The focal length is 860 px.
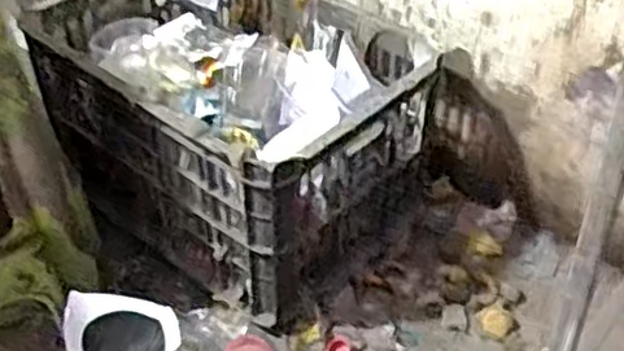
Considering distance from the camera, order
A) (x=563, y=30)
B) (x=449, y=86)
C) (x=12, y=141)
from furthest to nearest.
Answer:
(x=449, y=86)
(x=563, y=30)
(x=12, y=141)

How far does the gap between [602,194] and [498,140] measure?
0.549 metres

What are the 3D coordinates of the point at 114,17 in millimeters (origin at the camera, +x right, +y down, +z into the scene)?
(-304, -244, 1330)

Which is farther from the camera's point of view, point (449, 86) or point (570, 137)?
point (449, 86)

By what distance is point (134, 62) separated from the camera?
1.257 metres

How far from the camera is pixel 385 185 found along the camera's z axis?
3.805ft

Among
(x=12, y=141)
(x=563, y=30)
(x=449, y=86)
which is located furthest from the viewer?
(x=449, y=86)

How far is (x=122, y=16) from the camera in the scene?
4.379ft

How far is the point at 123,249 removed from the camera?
122.4cm

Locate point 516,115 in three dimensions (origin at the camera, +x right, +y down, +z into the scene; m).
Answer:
(0.279, -0.081, 1.177)

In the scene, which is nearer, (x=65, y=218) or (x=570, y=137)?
(x=65, y=218)

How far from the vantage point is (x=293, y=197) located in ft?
3.224

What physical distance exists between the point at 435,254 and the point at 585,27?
390 mm

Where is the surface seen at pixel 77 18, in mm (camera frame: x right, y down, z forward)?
(-349, -233, 1278)

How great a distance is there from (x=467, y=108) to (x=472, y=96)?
0.086 ft

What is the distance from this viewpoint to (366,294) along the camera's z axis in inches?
46.25

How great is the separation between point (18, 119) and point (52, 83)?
1.006 feet

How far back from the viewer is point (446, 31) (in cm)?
121.1

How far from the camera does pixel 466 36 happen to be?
1.190 metres

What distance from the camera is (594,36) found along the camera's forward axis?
3.446ft

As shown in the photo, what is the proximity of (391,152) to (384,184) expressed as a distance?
0.173ft

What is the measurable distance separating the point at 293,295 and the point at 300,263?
0.052 m

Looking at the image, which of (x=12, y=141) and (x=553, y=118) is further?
(x=553, y=118)
